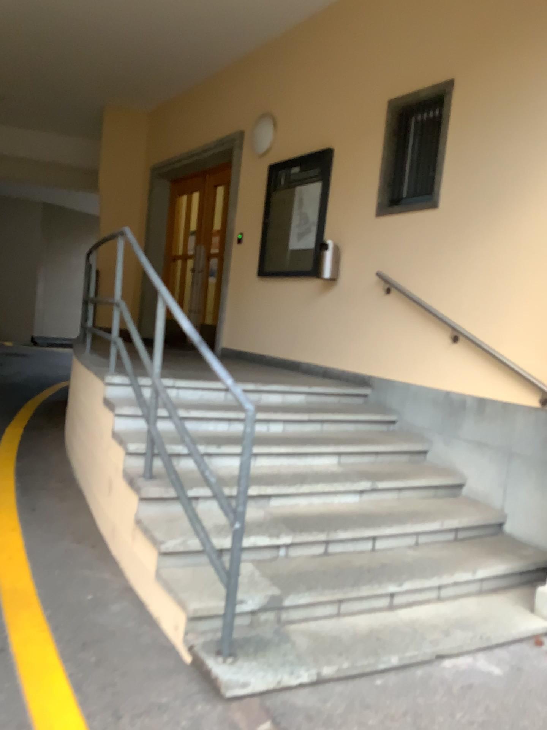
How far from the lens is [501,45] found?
386 cm

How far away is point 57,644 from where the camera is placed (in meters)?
2.44

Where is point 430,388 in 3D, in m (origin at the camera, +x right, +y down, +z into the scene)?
(1.11, 0.22, 4.24)

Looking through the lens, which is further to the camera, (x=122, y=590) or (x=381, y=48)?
(x=381, y=48)

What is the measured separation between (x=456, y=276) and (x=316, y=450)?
1.52m

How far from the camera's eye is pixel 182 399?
396 cm

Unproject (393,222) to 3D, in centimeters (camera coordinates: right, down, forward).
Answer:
(92, -103, 461)

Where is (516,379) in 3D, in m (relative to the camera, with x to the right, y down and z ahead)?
(1.47, 0.13, 3.65)

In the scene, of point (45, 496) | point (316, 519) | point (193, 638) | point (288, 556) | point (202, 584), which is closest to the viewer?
point (193, 638)

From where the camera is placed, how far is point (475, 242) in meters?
3.96

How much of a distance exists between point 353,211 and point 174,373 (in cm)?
198

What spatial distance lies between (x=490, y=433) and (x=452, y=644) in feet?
4.76

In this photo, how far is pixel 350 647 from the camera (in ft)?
8.23

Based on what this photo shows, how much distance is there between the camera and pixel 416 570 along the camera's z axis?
3.08 metres

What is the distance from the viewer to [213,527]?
9.65ft

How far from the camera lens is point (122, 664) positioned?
7.71 ft

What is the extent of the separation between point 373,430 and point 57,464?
8.07ft

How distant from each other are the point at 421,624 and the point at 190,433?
161 cm

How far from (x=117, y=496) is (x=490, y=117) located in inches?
129

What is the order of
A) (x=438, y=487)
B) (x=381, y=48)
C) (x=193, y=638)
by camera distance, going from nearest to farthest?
(x=193, y=638), (x=438, y=487), (x=381, y=48)

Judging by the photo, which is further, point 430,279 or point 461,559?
point 430,279

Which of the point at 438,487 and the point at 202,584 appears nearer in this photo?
the point at 202,584

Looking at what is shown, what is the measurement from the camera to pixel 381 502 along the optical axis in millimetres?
3521
